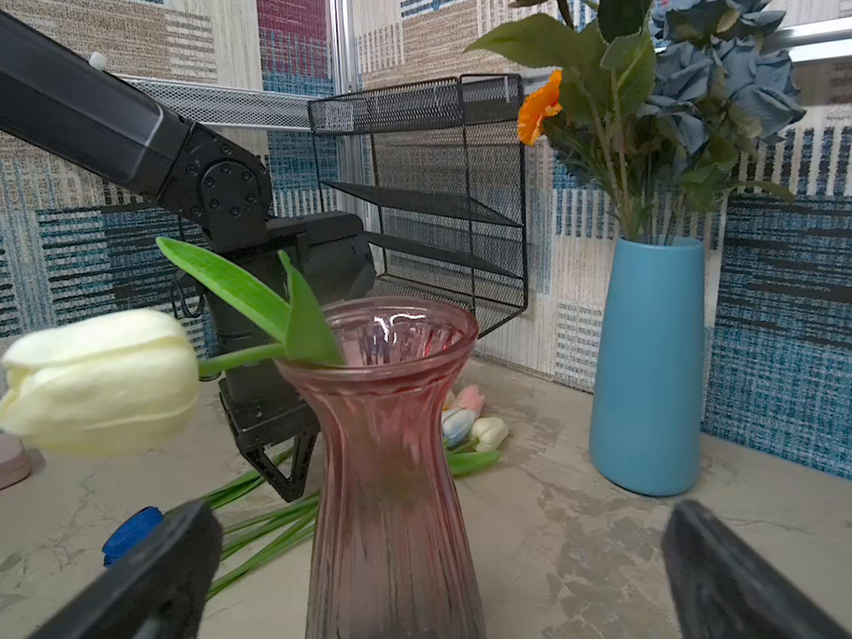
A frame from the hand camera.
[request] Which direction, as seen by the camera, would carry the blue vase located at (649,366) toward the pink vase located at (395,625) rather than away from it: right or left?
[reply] Left.
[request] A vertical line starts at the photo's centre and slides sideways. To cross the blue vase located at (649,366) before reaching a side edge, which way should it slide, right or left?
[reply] Right.
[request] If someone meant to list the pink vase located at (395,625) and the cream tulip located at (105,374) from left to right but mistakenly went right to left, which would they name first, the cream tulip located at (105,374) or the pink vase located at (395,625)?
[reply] The pink vase.
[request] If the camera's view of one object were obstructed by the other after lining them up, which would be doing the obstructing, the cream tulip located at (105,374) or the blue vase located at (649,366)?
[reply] The cream tulip.
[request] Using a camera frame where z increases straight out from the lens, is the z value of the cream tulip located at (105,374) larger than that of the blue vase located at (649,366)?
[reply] No.
